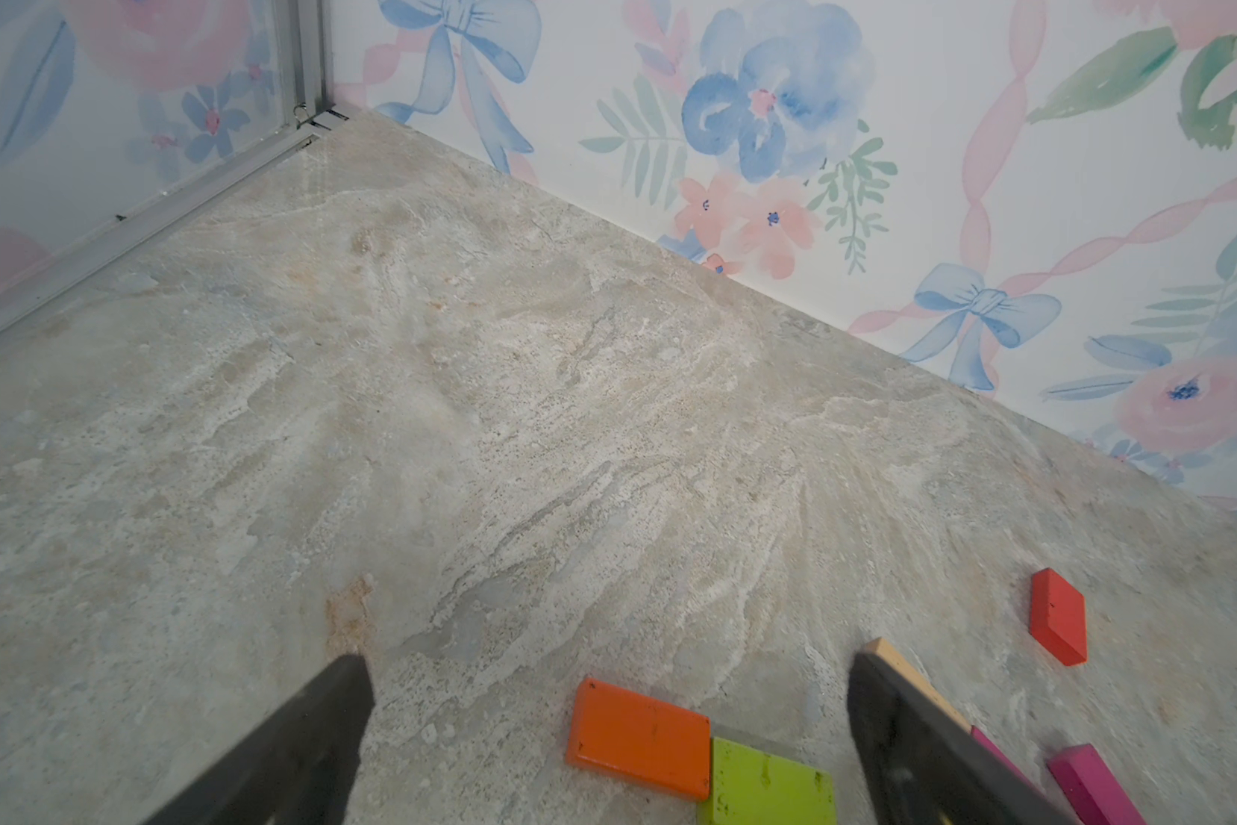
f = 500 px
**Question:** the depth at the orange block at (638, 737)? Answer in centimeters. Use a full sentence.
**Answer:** The camera is separated from the orange block at (638, 737) by 21.1 cm.

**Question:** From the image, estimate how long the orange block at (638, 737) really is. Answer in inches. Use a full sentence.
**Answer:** The true length of the orange block at (638, 737), not its pixel size, is 2.5 in.

